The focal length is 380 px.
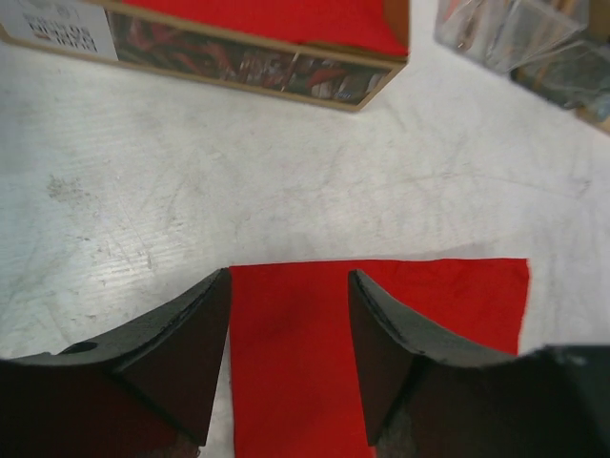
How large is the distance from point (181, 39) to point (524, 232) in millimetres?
281

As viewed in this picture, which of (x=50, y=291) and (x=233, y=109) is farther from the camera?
(x=233, y=109)

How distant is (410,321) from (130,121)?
0.621 feet

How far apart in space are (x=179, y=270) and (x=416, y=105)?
0.674ft

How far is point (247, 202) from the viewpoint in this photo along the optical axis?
0.225m

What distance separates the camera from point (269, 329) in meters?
0.217

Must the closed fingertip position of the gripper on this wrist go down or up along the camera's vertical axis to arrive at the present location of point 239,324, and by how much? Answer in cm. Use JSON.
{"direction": "down", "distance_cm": 3.5}

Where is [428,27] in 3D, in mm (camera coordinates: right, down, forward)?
(100, -164, 296)

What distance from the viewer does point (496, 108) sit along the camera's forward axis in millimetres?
309

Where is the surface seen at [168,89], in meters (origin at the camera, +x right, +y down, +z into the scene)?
(-0.079, -0.084, 0.218)

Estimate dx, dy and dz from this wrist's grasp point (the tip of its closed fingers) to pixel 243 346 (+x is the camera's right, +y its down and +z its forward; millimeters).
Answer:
(-29, 47, 61)

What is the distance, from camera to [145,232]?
203 millimetres

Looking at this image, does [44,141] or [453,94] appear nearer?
[44,141]

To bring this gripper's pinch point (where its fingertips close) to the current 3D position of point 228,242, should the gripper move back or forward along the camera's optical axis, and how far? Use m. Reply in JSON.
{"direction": "forward", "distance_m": 0.068}

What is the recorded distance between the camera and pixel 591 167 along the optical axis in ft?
1.116

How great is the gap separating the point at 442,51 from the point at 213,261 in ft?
0.804

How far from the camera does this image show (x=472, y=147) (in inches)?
11.54

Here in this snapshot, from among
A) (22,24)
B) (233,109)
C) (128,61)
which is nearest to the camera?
(22,24)

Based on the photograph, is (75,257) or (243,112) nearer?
(75,257)

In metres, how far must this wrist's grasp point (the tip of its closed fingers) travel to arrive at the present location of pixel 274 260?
0.077

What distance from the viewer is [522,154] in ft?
1.024

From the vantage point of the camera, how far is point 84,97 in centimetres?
20.2

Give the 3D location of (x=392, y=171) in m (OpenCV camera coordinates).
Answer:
(0.063, -0.044, 0.264)

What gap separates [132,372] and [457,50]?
32.9 centimetres

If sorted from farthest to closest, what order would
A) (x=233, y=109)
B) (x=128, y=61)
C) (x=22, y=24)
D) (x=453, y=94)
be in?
(x=453, y=94) → (x=233, y=109) → (x=128, y=61) → (x=22, y=24)

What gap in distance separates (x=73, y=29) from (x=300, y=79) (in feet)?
0.380

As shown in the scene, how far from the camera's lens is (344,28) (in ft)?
0.648
